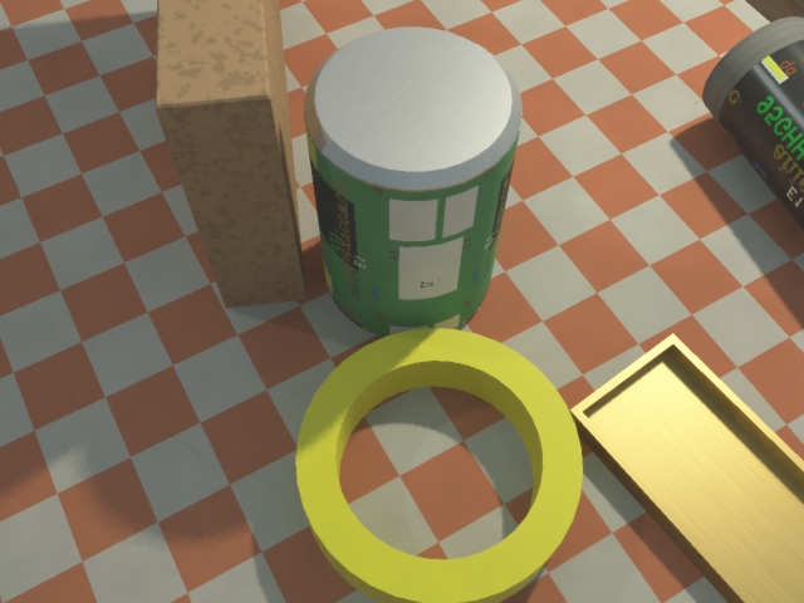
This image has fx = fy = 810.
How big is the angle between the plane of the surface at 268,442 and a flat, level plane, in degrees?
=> 0°
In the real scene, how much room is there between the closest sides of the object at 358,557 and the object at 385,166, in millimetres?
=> 5 mm
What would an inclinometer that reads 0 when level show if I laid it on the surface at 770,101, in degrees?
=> 53°
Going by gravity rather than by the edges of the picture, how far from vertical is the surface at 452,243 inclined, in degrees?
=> 0°
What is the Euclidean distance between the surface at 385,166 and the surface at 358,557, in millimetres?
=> 133 mm
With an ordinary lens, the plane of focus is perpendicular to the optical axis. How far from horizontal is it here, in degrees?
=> 31°
